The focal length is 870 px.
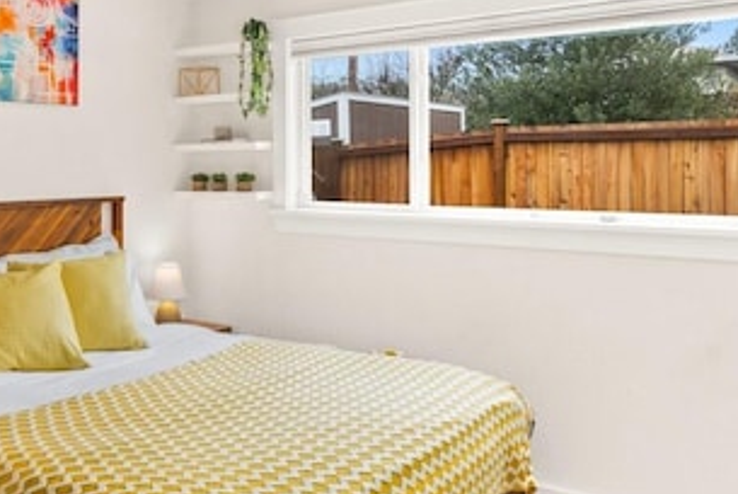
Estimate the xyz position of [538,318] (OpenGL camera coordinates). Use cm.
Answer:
(70, -31, -372)

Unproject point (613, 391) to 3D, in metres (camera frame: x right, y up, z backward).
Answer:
(0.97, -0.58, -3.56)

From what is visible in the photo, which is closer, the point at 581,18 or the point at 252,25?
the point at 581,18

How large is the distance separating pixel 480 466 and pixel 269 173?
241cm

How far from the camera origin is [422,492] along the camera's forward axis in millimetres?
2221

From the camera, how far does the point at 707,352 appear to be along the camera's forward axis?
3.36 meters

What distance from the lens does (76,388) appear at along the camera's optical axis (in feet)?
9.30

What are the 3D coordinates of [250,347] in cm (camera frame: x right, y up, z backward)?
(-49, -41, -353)

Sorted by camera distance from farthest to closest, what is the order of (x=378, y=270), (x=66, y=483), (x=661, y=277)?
(x=378, y=270) > (x=661, y=277) > (x=66, y=483)

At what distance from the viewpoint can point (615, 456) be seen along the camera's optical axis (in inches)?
140

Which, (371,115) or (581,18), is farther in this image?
(371,115)

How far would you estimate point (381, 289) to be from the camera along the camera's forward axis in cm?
416

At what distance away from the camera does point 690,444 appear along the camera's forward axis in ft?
11.1

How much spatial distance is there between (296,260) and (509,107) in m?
1.28

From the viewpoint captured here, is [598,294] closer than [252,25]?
Yes

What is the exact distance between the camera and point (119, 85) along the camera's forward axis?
14.2 feet

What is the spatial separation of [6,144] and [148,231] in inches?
38.5

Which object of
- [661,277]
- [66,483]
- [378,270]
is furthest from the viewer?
[378,270]

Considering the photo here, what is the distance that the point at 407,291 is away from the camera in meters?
4.08

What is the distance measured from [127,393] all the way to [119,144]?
189cm

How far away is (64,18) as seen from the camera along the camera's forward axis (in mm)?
3972

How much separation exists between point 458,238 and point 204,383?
1457 mm

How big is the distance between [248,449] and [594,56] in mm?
2342
